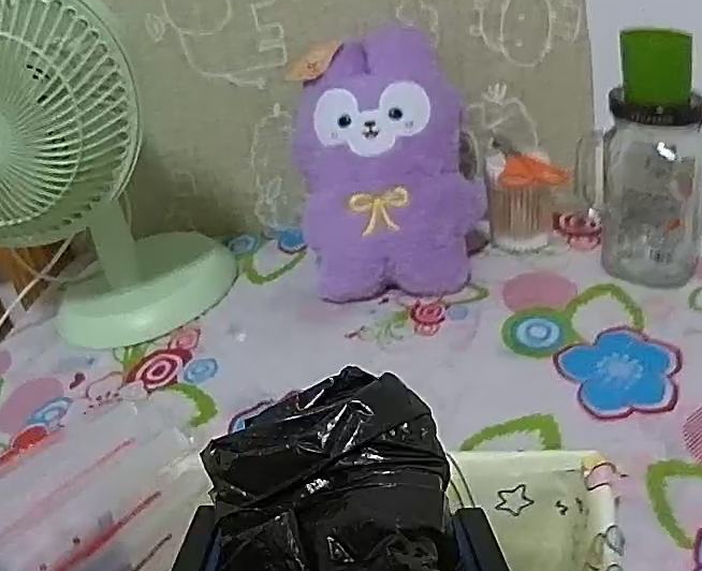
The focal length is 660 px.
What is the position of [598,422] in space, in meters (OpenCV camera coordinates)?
(0.144, 0.076, 0.358)

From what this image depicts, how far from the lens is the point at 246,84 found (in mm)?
583

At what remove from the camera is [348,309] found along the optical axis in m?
0.505

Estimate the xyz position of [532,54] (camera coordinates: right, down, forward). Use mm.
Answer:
(155, -201, 530)

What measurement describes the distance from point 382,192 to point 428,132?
5.9 cm

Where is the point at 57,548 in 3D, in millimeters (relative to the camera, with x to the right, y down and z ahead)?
(-55, 48, 108)

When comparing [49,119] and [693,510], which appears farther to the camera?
[49,119]

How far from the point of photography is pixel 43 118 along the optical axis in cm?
38.4

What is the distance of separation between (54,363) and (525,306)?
1.253 feet

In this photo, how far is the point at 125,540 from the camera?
119 millimetres

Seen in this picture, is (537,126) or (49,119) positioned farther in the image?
(537,126)

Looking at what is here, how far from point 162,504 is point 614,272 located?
1.411 ft

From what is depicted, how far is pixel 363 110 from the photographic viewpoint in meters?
0.495

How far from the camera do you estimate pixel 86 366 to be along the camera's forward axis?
1.649ft

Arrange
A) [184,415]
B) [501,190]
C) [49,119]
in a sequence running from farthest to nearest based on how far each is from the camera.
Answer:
[501,190]
[184,415]
[49,119]

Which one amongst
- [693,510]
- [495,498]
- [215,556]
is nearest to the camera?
[215,556]

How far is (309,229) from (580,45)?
0.280m

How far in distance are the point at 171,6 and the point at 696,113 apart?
0.444 meters

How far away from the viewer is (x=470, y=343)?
443mm

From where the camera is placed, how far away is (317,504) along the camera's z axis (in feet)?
0.310

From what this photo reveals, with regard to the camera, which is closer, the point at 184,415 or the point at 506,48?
the point at 184,415

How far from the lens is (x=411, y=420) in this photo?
0.338 ft
